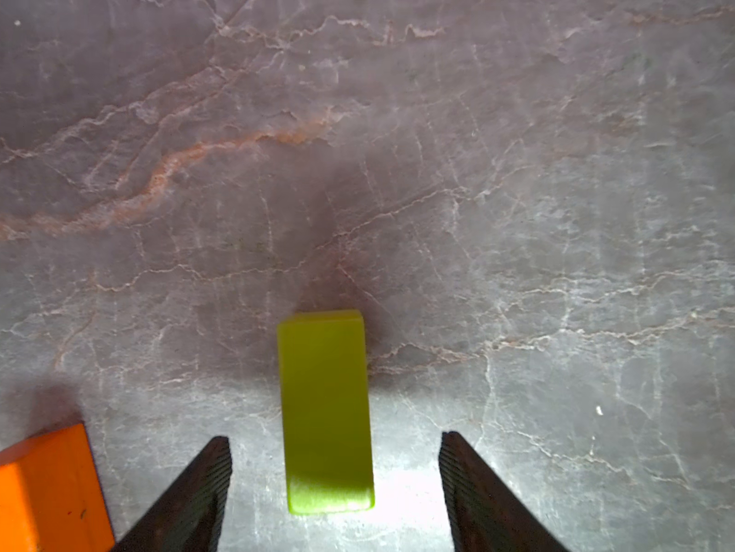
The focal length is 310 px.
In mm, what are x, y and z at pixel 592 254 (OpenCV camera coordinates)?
(93, -8, 140)

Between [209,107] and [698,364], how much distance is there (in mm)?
229

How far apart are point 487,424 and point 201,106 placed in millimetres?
177

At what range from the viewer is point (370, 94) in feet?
0.436

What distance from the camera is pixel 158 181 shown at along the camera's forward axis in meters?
0.126

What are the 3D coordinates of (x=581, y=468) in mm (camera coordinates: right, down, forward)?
(88, 75, 139)

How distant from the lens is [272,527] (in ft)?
0.429

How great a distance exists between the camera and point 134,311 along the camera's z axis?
4.92 inches

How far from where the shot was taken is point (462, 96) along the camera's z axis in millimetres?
136

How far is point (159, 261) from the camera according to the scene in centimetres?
12.6

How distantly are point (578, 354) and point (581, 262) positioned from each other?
0.036 metres

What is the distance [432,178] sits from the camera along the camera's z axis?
0.135 meters

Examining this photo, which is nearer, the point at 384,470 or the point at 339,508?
the point at 339,508

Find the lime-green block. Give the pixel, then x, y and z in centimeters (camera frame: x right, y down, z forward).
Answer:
(325,411), at (-1.5, 4.4, 10.7)

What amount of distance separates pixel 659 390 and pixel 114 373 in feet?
0.759

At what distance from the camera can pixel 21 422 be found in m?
0.121
